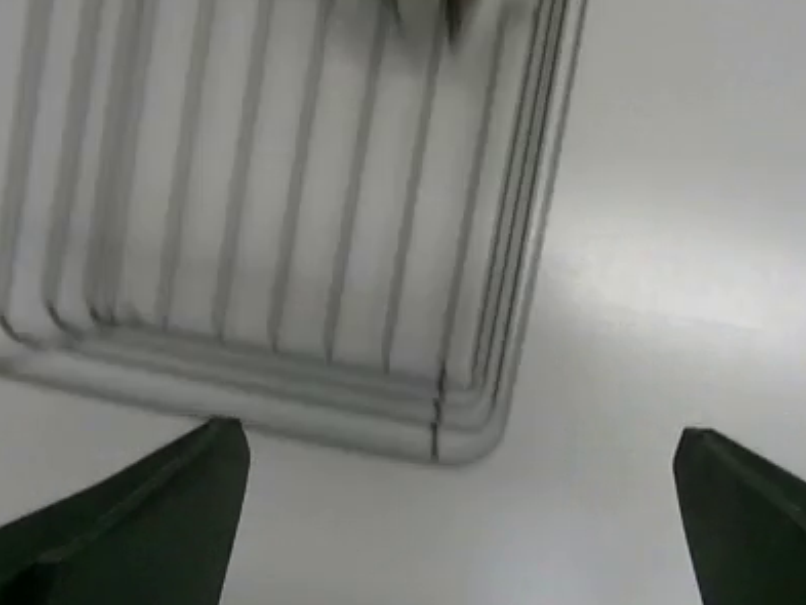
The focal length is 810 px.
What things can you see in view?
I can see a wire rack, a pale shiny surface, my two dark gripper fingers, and a small dark blurry thing at the top edge.
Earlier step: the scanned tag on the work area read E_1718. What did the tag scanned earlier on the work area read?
The tag read E_1718.
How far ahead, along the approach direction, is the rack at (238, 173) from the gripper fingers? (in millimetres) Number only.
257
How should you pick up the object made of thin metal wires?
Close the fingers gently around its outer rim wires and lift it slowly, keeping it level so the wires don't bend or snag.
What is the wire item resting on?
On a pale, smooth surface.
